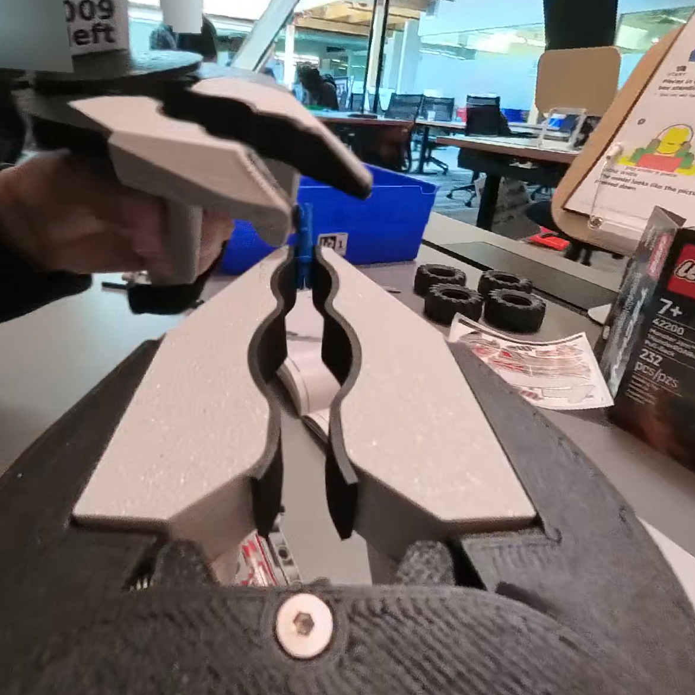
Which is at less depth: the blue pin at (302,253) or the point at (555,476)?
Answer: Should be the point at (555,476).
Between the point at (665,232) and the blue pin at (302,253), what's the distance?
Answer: That's roughly 29.9 centimeters.
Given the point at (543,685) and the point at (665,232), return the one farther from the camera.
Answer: The point at (665,232) is more distant.
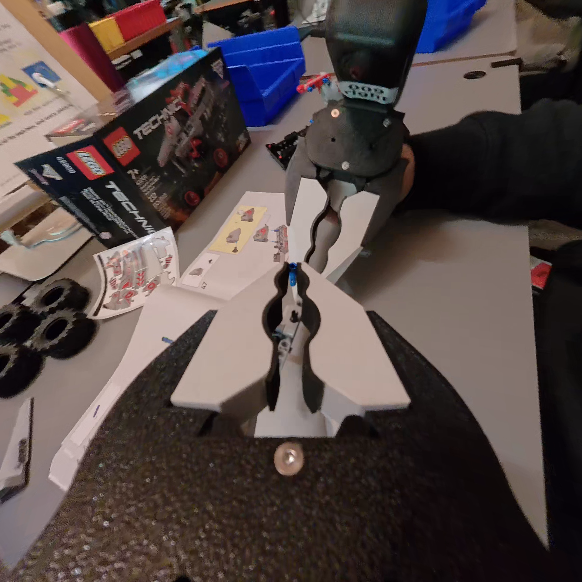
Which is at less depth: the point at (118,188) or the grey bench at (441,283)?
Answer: Should be the grey bench at (441,283).
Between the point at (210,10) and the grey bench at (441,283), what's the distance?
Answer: That's roughly 369.6 centimeters.
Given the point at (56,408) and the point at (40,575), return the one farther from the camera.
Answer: The point at (56,408) is more distant.
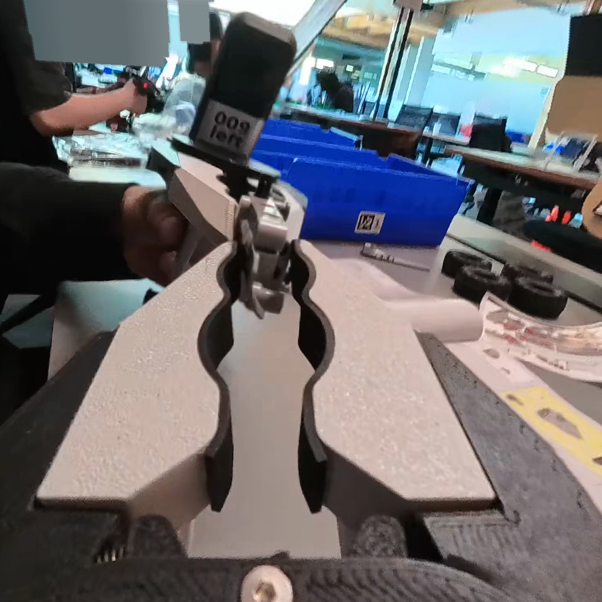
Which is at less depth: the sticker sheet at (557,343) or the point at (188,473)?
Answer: Should be the point at (188,473).
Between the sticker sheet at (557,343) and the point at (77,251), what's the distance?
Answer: That's roughly 43.2 centimeters.
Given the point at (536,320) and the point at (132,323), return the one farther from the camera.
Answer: The point at (536,320) is more distant.
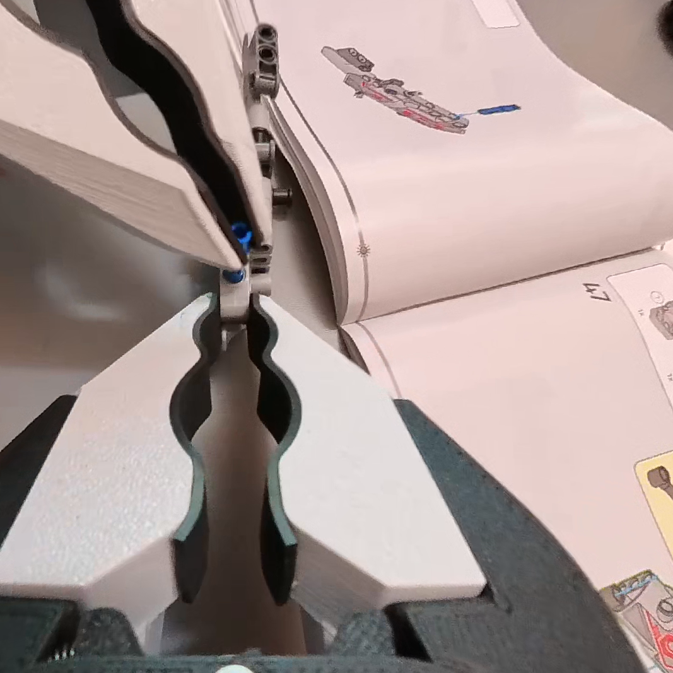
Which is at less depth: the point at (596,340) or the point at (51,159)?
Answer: Should be the point at (51,159).
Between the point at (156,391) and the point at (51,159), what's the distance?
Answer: That's roughly 4.6 centimeters.
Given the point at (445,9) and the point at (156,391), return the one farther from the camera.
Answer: The point at (445,9) is more distant.
